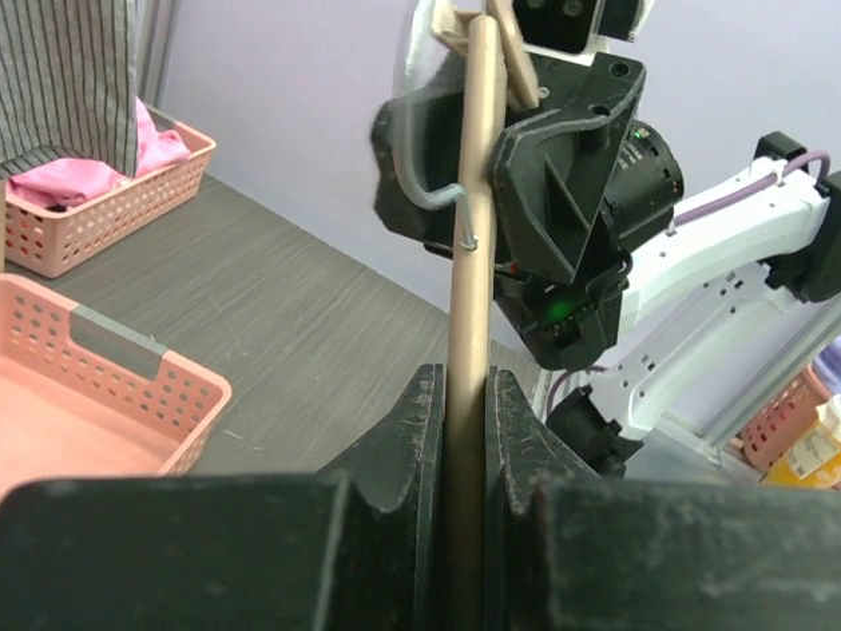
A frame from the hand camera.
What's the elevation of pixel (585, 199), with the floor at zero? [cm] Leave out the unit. 38.7
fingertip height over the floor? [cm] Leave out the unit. 35.9
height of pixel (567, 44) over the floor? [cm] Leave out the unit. 42.7
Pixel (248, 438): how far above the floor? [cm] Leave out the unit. 0.0
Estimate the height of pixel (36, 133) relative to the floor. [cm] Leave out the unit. 23.8
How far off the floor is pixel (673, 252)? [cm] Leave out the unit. 34.2
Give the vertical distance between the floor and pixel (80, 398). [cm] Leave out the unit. 0.0
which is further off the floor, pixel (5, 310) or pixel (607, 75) pixel (607, 75)
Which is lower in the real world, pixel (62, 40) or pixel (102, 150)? pixel (102, 150)
